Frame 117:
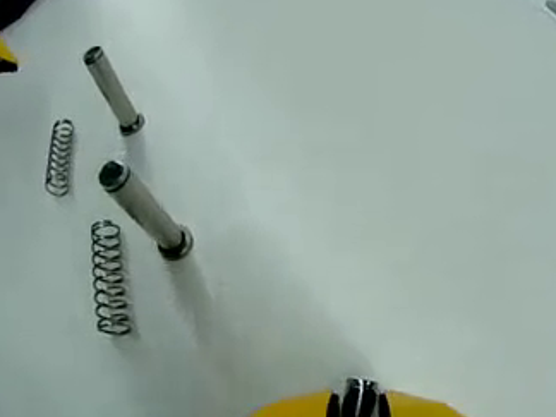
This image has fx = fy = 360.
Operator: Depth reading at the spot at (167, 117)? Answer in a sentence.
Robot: The distance between the lens and the spot at (167, 117) is 204 millimetres.
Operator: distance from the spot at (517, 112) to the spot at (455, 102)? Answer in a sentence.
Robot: Measured point to point, the spot at (517, 112) and the spot at (455, 102) are 40 millimetres apart.
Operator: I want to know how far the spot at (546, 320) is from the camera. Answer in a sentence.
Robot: The spot at (546, 320) is at a depth of 118 millimetres.
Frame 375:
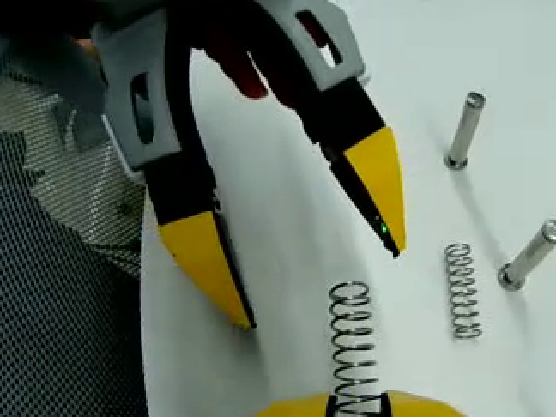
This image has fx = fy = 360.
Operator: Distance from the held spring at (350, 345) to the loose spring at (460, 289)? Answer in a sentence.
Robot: distance from the loose spring at (460, 289) to the held spring at (350, 345) is roughly 69 millimetres
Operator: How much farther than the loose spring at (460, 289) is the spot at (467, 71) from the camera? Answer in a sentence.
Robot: The spot at (467, 71) sits deeper in the scene than the loose spring at (460, 289), by 99 millimetres.
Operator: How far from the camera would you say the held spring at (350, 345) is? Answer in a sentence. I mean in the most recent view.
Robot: The held spring at (350, 345) sits 174 millimetres from the camera.
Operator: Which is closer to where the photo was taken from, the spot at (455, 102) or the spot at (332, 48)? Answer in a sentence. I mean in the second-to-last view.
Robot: In the comparison between the spot at (455, 102) and the spot at (332, 48), the closer to the camera is the spot at (455, 102).
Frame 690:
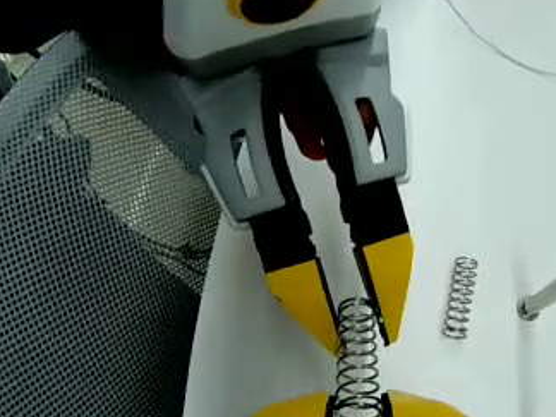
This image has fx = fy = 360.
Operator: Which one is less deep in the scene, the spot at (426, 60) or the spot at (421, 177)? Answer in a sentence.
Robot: Of the spot at (426, 60) and the spot at (421, 177), the camera is closer to the spot at (421, 177).
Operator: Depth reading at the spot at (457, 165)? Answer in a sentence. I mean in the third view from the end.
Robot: The depth at the spot at (457, 165) is 161 millimetres.
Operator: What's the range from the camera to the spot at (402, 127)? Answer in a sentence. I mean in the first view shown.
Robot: Relative to the camera, the spot at (402, 127) sits at a depth of 177 millimetres.
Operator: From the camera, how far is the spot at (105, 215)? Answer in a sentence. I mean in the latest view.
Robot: Judging by eye, the spot at (105, 215) is 234 millimetres from the camera.
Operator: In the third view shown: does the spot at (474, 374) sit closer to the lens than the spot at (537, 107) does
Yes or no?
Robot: yes
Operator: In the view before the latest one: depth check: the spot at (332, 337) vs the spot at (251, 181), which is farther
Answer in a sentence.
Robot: Looking at the spot at (332, 337) and the spot at (251, 181), the one further back is the spot at (251, 181).
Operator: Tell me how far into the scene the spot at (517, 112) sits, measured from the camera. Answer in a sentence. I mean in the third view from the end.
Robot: The z-distance from the camera to the spot at (517, 112) is 174 millimetres.
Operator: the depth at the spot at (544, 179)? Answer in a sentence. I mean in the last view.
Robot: Along the camera's viewing axis, the spot at (544, 179) is 236 millimetres out.
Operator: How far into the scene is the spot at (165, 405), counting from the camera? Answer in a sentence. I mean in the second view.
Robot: The image puts the spot at (165, 405) at a depth of 174 millimetres.
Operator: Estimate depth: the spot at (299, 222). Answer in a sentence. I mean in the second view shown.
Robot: Along the camera's viewing axis, the spot at (299, 222) is 220 millimetres out.
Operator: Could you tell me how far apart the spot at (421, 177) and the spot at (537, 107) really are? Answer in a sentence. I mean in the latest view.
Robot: Measured point to point, the spot at (421, 177) and the spot at (537, 107) are 162 millimetres apart.
